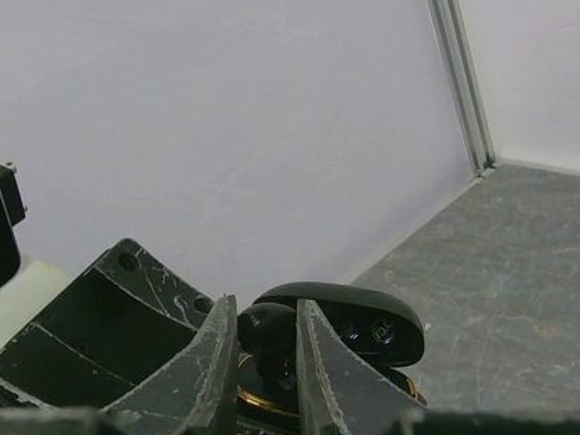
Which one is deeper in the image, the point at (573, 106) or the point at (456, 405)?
the point at (573, 106)

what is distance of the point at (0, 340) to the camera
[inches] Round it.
7 inches

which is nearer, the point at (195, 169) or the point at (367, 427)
the point at (367, 427)

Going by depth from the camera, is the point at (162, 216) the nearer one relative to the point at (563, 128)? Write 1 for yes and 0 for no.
1

